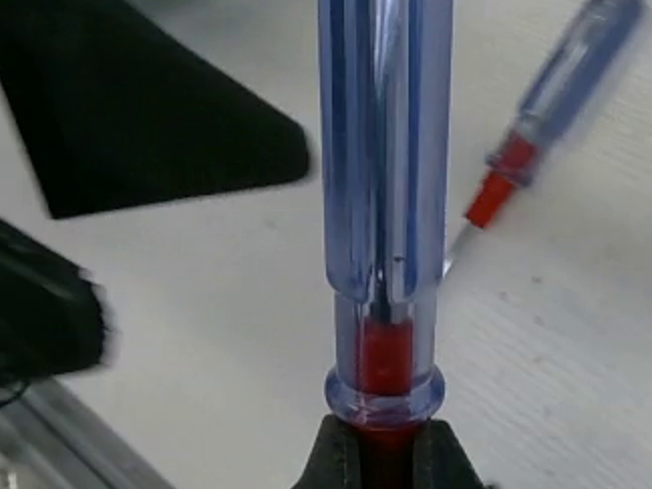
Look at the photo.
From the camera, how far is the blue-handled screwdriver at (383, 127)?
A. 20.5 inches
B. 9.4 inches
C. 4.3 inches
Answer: C. 4.3 inches
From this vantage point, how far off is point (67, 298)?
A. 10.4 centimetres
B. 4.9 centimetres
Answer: A. 10.4 centimetres
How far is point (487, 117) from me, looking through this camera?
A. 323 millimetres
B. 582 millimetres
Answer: A. 323 millimetres
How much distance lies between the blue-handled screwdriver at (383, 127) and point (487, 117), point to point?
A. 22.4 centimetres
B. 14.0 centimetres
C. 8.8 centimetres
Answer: A. 22.4 centimetres
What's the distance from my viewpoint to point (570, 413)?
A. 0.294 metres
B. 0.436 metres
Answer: A. 0.294 metres
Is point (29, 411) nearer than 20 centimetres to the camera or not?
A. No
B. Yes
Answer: A. No
